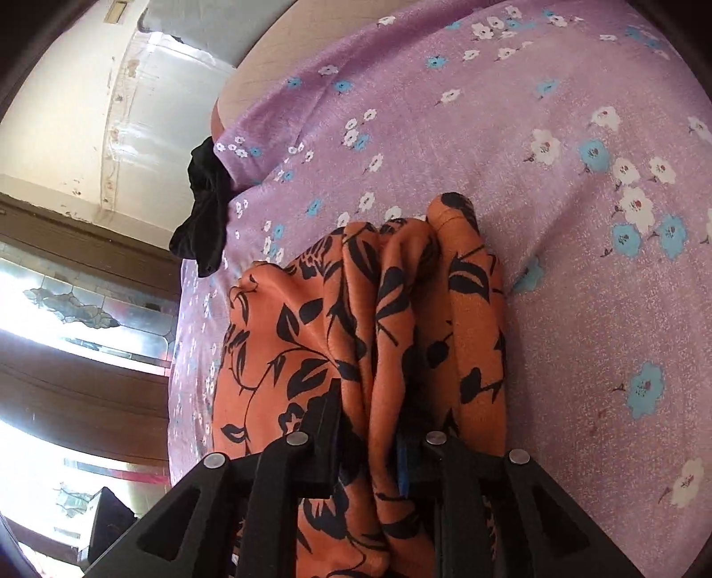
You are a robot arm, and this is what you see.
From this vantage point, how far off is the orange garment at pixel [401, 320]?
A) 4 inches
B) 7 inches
A
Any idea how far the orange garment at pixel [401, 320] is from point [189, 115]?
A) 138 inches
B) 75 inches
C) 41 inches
B
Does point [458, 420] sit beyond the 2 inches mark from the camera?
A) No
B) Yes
B
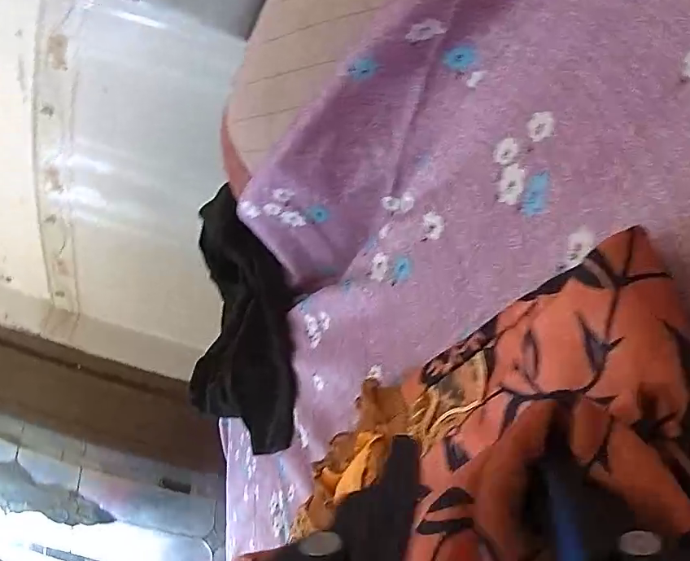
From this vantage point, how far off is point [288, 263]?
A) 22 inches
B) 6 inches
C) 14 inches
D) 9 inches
A
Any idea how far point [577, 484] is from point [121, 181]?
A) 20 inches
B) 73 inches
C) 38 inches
C
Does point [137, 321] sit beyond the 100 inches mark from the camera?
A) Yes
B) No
B
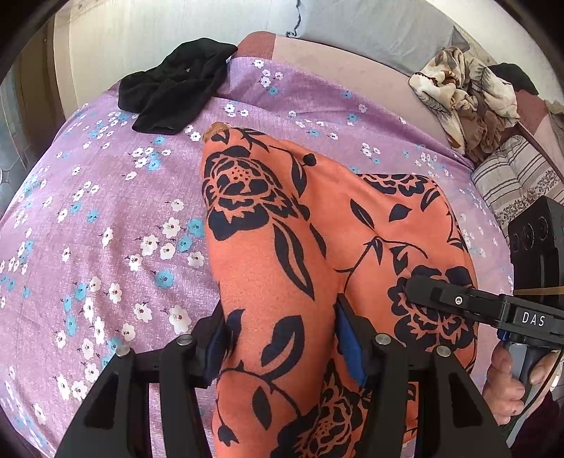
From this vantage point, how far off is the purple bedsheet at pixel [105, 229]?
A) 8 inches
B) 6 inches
A
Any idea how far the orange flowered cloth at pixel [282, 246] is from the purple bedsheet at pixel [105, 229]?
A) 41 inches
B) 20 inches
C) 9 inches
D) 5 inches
C
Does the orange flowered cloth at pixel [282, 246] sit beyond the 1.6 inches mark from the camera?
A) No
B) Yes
B
